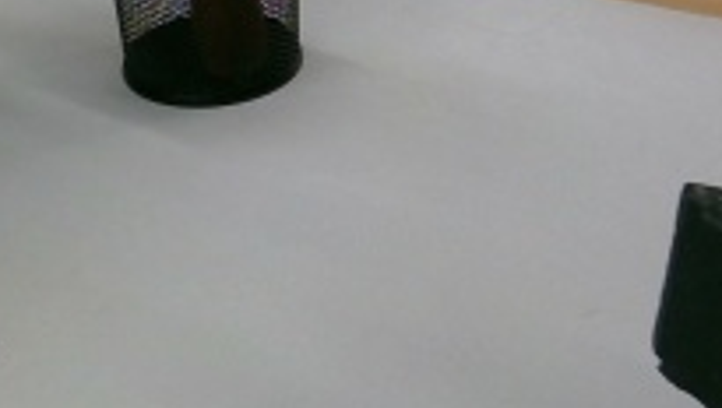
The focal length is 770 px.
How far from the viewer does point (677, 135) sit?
0.997 feet

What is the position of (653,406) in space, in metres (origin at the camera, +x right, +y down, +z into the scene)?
(0.071, 0.050, 0.204)

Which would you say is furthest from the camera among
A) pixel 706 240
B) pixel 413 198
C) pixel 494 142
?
pixel 494 142

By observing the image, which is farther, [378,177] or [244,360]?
[378,177]

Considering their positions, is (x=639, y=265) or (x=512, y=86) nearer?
(x=639, y=265)

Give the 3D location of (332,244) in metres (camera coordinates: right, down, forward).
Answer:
(-0.010, 0.013, 0.250)

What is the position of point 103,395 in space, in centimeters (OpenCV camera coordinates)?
(-6.9, 5.1, 19.9)

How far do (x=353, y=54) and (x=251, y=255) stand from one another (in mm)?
146

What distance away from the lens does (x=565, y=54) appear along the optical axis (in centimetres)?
35.7

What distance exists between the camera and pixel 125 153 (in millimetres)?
291

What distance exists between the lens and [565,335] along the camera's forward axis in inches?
8.71

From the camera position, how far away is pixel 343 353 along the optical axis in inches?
8.42

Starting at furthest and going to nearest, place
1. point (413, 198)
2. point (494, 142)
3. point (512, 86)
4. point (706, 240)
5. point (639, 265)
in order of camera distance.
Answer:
point (512, 86), point (494, 142), point (413, 198), point (639, 265), point (706, 240)

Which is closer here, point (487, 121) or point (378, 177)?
point (378, 177)

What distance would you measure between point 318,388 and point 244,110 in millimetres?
148

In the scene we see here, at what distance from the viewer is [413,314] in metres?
0.227

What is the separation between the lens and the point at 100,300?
227mm

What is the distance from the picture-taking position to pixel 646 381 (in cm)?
21.0

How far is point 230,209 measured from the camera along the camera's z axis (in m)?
0.264

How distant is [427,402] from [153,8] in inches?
7.35

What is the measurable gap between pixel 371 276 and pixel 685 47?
0.687ft

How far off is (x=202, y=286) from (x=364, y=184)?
73 mm

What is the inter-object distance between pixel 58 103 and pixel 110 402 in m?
0.170
